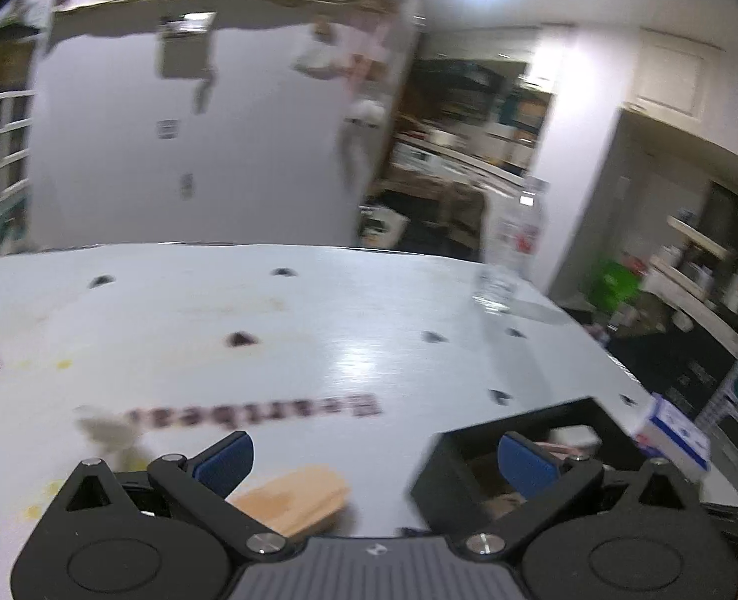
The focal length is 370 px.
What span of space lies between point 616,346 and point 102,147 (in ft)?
6.97

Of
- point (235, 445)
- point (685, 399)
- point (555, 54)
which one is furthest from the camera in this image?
point (555, 54)

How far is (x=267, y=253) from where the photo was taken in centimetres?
55.1

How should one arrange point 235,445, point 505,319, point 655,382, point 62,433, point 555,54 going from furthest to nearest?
point 555,54, point 655,382, point 505,319, point 62,433, point 235,445

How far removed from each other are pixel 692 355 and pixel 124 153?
2.12 meters

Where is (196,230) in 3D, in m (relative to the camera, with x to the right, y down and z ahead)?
(-0.526, -0.224, 1.050)

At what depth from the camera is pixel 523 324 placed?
0.57m

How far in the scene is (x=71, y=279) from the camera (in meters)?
0.37

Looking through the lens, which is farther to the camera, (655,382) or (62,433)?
(655,382)

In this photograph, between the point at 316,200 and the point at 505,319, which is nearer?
the point at 505,319

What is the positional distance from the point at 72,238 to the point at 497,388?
47.19 inches

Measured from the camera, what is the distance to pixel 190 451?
0.759 feet

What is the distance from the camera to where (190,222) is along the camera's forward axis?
1029 mm

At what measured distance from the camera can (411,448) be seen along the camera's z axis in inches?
11.44

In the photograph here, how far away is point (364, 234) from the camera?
126.3cm

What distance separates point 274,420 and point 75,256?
41.4cm

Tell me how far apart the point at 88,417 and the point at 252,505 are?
0.531ft

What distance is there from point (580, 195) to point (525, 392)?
1552mm

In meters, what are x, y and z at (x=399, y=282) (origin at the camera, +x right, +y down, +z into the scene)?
(0.046, -0.027, 0.572)

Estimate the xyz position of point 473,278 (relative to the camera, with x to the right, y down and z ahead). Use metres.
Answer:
(0.195, -0.042, 0.679)

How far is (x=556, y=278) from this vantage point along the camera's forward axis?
1.71 m

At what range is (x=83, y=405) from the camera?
0.752ft

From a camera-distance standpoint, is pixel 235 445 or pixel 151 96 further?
pixel 151 96
